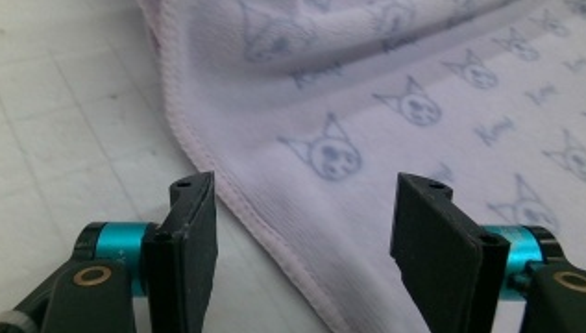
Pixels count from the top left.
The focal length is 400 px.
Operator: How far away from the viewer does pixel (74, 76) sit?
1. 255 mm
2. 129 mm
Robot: 2
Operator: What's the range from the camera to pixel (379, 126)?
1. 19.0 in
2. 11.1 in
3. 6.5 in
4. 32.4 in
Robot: 3
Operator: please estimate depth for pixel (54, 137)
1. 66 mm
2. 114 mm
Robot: 2
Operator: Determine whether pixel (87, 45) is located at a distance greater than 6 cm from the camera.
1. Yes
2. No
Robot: 1
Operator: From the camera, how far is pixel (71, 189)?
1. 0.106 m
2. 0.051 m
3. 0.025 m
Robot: 1
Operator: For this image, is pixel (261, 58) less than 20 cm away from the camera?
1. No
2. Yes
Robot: 2
